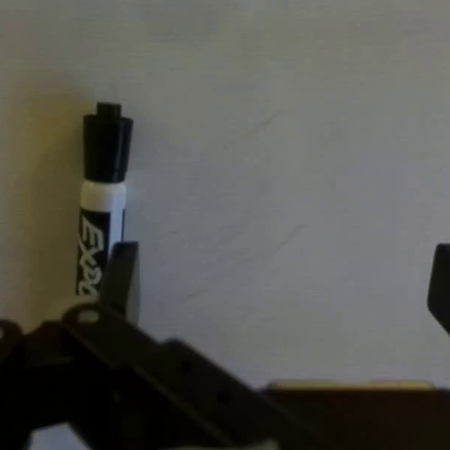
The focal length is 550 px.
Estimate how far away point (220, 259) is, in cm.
23.4
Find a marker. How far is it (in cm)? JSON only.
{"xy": [107, 127], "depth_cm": 19.9}
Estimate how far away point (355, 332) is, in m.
0.251
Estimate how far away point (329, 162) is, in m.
0.228
